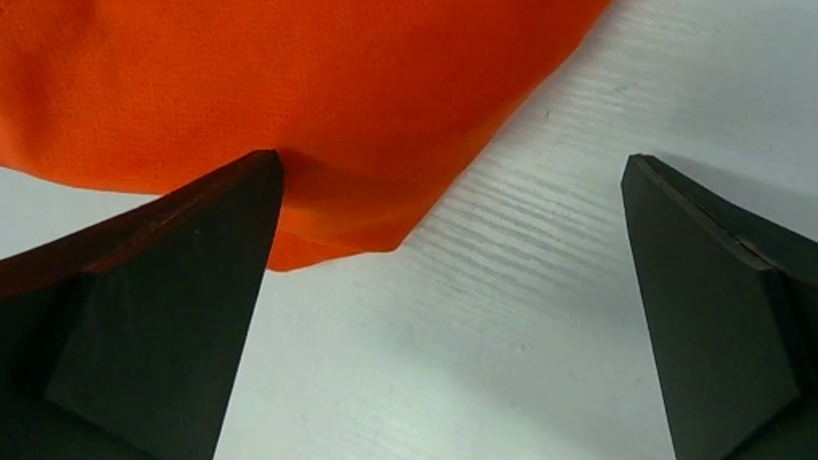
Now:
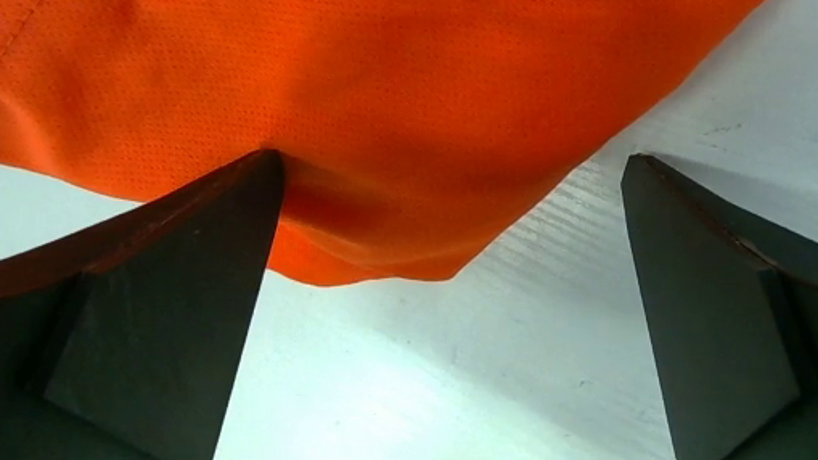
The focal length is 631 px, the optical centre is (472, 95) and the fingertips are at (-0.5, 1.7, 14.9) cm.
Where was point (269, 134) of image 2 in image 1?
[215, 120]
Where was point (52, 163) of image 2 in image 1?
[15, 156]
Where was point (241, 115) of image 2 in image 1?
[190, 104]
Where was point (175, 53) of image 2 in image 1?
[130, 50]
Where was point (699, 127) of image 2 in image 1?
[602, 88]
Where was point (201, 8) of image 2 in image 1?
[154, 6]
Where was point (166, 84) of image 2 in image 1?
[121, 79]
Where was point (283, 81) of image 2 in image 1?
[228, 69]
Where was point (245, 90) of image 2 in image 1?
[193, 81]
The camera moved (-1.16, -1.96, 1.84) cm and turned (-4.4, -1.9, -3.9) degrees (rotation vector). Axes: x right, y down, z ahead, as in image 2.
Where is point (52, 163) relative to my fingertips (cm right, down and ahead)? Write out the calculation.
Match in image 1: (15, 156)
Lens distortion: small
Corrected for the turn = (15, 156) rotated by (4.4, 1.9, 3.9) degrees = (46, 77)
Shift in y = 77 − 163 = -86 px
Pixels from centre = 77 − 95 = -18 px
Depth = (focal length × move down − pixels from centre × move ahead) / shift = (631 × (-1.96) − (-18) × 1.84) / (-86) = (-1236.76 − (-33.12)) / (-86) = -1203.64 / (-86) = 14.0 cm
Right of the camera = (x − centre x) × depth / focal length = (52 − 472) × 14.0 / 631 = -9.3 cm
Down from the camera = (y − centre y) × depth / focal length = (163 − 95) × 14.0 / 631 = 1.5 cm
Offset = (right, down, depth) − fingertips = (-9.3, 1.5, 14.0) − (-0.5, 1.7, 14.9) = (-8.8, -0.2, -0.9) cm
Between the fingers? no
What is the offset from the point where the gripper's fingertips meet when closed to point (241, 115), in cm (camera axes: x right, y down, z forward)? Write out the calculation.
Match in image 1: (190, 104)
Lens distortion: small
Corrected for the turn = (190, 104) rotated by (4.4, 1.9, 3.9) degrees = (216, 37)
Shift in y = 37 − 115 = -78 px
Pixels from centre = 37 − 95 = -58 px
Depth = (focal length × move down − pixels from centre × move ahead) / shift = (631 × (-1.96) − (-58) × 1.84) / (-78) = (-1236.76 − (-106.72)) / (-78) = -1130.04 / (-78) = 14.5 cm
Right of the camera = (x − centre x) × depth / focal length = (241 − 472) × 14.5 / 631 = -5.3 cm
Down from the camera = (y − centre y) × depth / focal length = (115 − 95) × 14.5 / 631 = 0.5 cm
Offset = (right, down, depth) − fingertips = (-5.3, 0.5, 14.5) − (-0.5, 1.7, 14.9) = (-4.8, -1.2, -0.4) cm
Between the fingers? maybe
